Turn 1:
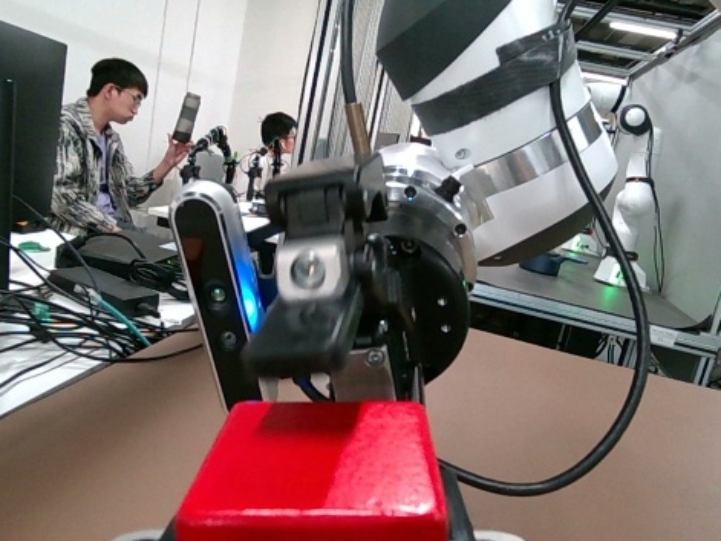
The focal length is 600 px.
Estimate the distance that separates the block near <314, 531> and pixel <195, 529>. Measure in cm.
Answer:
2.2
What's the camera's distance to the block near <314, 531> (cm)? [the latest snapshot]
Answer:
10.8
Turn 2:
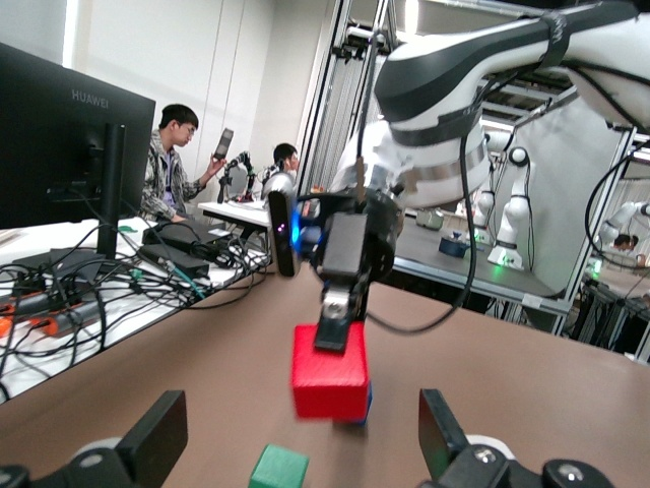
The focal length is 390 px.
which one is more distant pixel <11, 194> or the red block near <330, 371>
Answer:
pixel <11, 194>
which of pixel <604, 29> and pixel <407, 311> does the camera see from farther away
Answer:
pixel <407, 311>
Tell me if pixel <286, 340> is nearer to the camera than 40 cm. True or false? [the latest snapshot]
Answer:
False.
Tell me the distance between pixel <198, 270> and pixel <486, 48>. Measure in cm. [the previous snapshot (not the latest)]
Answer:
18.3
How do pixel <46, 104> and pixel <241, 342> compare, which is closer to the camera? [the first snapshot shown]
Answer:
pixel <241, 342>
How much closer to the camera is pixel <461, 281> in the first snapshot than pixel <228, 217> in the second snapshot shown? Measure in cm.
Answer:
205.9
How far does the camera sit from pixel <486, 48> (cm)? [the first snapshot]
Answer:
30.2
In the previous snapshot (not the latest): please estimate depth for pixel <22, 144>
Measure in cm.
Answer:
102.2
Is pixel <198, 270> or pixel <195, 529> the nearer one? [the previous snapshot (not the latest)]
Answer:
pixel <195, 529>
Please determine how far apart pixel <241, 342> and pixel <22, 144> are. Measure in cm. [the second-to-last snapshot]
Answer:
97.6
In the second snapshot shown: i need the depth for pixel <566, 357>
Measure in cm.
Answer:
108.5
